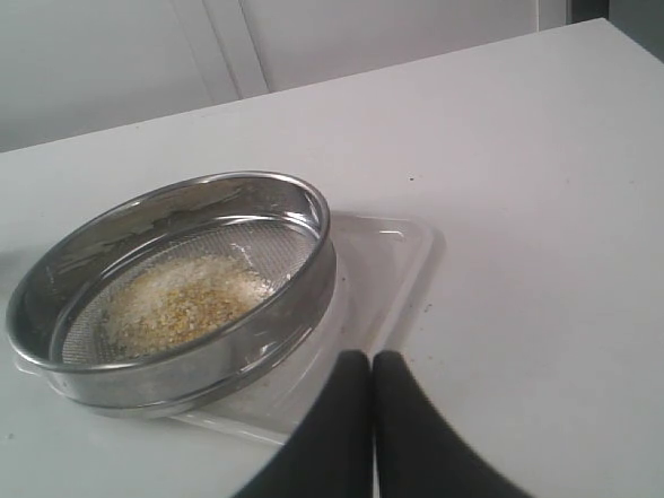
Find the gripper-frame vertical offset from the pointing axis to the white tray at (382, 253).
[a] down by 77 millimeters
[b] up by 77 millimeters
a
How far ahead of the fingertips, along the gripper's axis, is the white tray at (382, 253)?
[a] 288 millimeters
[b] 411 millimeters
a
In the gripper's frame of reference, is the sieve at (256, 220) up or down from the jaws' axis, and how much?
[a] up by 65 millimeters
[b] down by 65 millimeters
b
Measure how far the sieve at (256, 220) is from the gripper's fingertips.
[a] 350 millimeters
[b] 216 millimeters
a
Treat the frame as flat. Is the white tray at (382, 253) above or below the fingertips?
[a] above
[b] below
a
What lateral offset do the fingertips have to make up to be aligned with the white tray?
right by 19 millimeters
